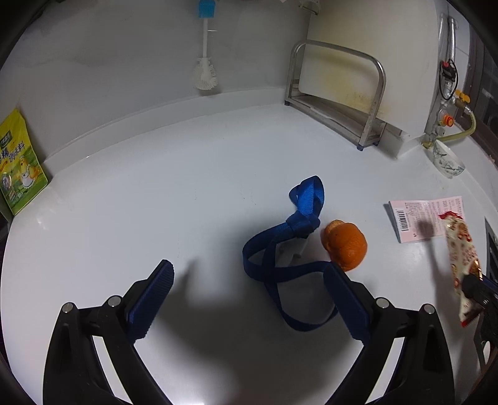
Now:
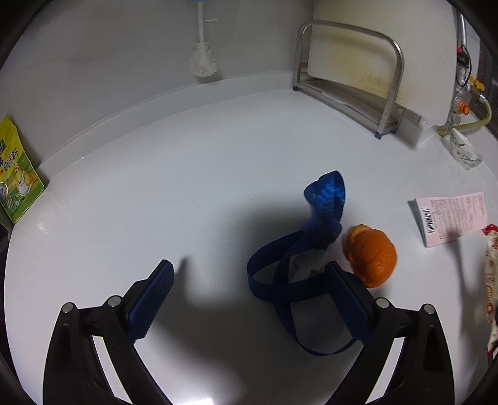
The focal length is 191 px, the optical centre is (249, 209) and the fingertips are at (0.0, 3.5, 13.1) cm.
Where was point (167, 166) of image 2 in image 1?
[170, 169]
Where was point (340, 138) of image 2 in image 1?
[324, 149]
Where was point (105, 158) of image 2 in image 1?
[109, 159]
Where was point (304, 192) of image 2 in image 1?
[289, 194]
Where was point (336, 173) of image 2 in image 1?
[316, 178]
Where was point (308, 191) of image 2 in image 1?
[292, 193]
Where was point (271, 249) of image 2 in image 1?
[260, 239]
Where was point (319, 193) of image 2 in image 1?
[301, 195]
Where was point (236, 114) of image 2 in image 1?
[233, 126]
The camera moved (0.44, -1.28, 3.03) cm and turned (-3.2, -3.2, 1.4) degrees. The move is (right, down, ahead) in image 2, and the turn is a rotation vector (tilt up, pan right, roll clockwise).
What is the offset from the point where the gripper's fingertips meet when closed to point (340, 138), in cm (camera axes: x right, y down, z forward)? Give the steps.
In image 1: (324, 149)
Lens distortion: too large to triangulate
Depth by eye ~ 23.0 cm
Right of the camera ~ 12.7 cm
Down from the camera ~ -9.8 cm
Offset = (right, down, depth) - fingertips = (12.7, -9.8, 23.0) - (0.0, 3.5, 13.1) = (12.7, -13.3, 9.9) cm
Between the fingers? no
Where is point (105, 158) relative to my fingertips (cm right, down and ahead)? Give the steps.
In image 1: (109, 159)
Lens distortion: too large to triangulate
Depth by eye ~ 21.6 cm
Right of the camera ~ -21.3 cm
Down from the camera ~ -7.4 cm
Offset = (right, down, depth) - fingertips = (-21.3, -7.4, 21.6) - (0.0, 3.5, 13.1) = (-21.3, -10.9, 8.5) cm
Between the fingers? no
